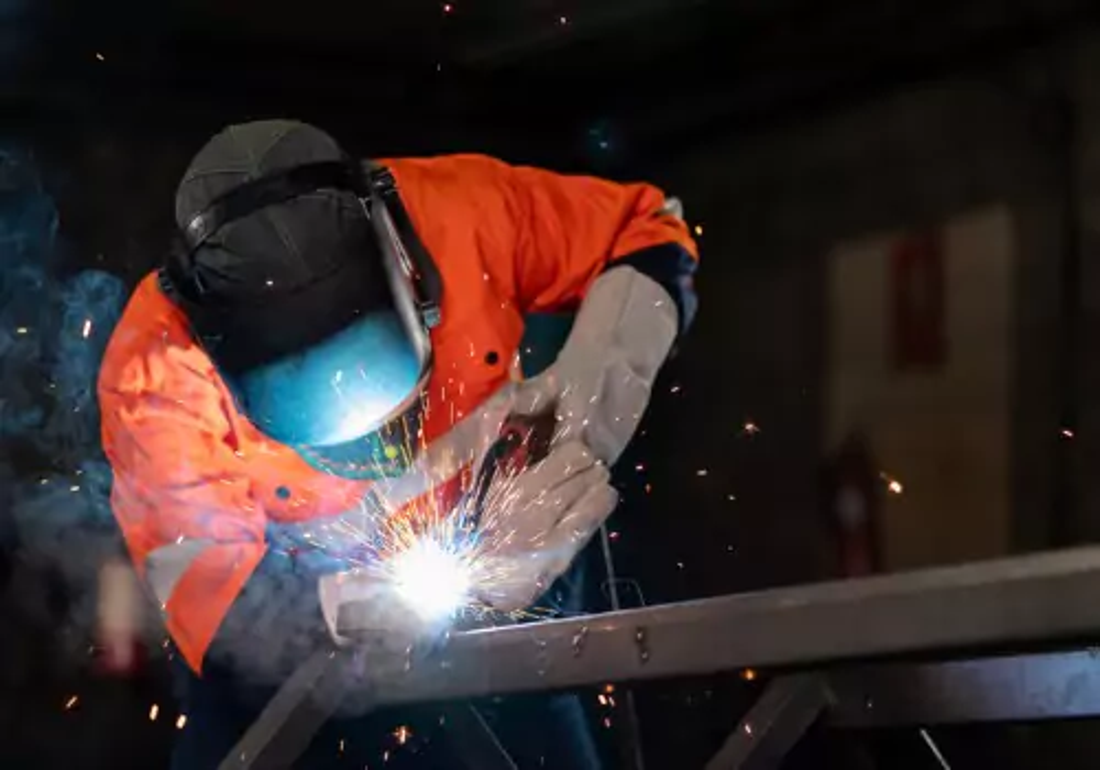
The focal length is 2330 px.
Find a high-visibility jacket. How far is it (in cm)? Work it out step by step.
Position in the image: (267, 482)
Endpoints: (122, 526), (654, 188)
Size in the image = √((654 − 122)² + (526 − 188)²) = 630 px
Actual size ≈ 63.2 cm
Distance from the camera = focal length × actual size / size in the image = 2330 × 63.2 / 630 = 233.7 cm
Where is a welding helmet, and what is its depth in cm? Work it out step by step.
Position in the image: (306, 293)
Endpoints: (236, 126), (386, 474)
Size in the image = √((386 − 236)² + (474 − 126)²) = 379 px
Actual size ≈ 35.7 cm
Distance from the camera = focal length × actual size / size in the image = 2330 × 35.7 / 379 = 219.5 cm
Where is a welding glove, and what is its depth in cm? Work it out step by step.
Position in the image: (579, 434)
Endpoints: (504, 610), (645, 276)
Size in the image = √((645 − 504)² + (610 − 276)²) = 363 px
Actual size ≈ 35.7 cm
Distance from the camera = focal length × actual size / size in the image = 2330 × 35.7 / 363 = 229.1 cm
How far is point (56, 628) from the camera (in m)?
2.73
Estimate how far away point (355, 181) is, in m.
2.21
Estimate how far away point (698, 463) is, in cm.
280.8
